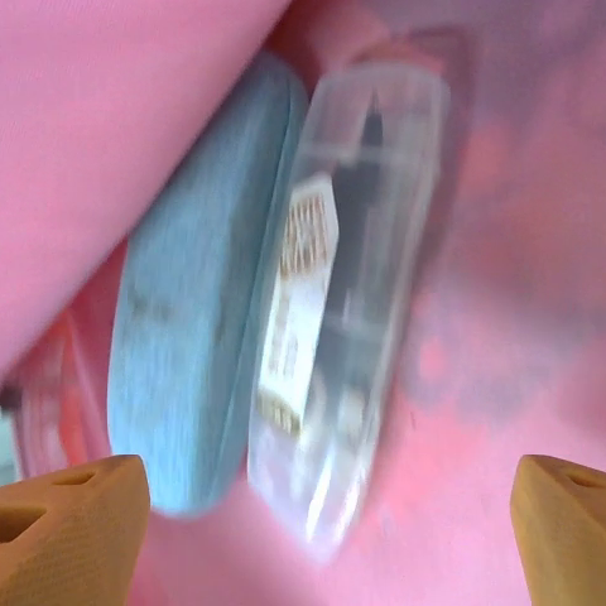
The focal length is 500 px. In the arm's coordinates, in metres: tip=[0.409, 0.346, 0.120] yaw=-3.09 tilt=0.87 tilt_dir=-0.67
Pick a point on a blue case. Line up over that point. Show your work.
Blue case: at (183, 316)
Where the gripper would land: (450, 440)
Gap right in the image ≈ -0.075 m
Gap up in the image ≈ 0.033 m
Image right, in the arm's axes = (cos(yaw), sin(yaw)) = (cos(-3.09), sin(-3.09)) = (-0.999, -0.052)
Image up, in the arm's axes = (-sin(yaw), cos(yaw)) = (0.052, -0.999)
Move = gap right × image right + gap up × image up = -0.075 × (-0.999, -0.052) + 0.033 × (0.052, -0.999) = (0.077, -0.029) m
Target = tip + move = (0.409, 0.346) + (0.077, -0.029) = (0.486, 0.317) m
Distance to move = √(0.077² + (-0.029)²) = 0.082 m
Lined up already (within 0.02 m)? 0.082 ≥ 0.02, so no
